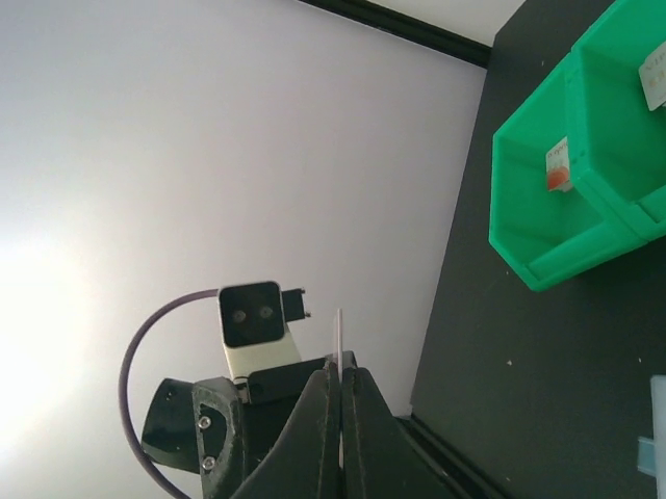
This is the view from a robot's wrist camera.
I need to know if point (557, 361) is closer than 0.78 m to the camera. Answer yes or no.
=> yes
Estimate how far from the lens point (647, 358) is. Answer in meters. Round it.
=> 0.29 m
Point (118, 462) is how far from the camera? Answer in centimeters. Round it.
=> 65 cm
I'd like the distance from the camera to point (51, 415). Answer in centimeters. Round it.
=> 64 cm
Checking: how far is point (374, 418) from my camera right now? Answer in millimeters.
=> 70 mm
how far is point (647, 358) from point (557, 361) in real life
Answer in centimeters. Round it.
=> 9 cm
